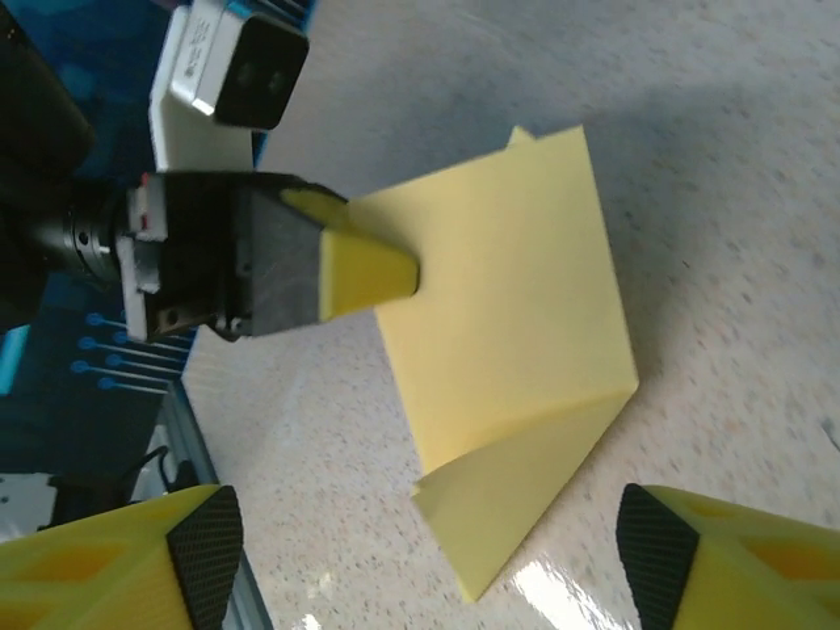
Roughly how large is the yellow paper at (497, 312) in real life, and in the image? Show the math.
True size ≈ 14.4 cm
Endpoints: (464, 164), (543, 511)
Size in pixels = √((543 − 464)² + (511 − 164)²) = 356 px
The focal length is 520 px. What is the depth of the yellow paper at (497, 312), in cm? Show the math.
Distance from the camera = focal length × true size ÷ size in pixels = 520 × 14.4 ÷ 356 = 21.0 cm
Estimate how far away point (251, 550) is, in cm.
43.5
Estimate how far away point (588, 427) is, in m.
0.194
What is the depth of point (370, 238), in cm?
19.5
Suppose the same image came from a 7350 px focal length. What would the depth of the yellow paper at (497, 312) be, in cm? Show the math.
Distance from the camera = focal length × true size ÷ size in pixels = 7350 × 14.4 ÷ 356 = 297.3 cm
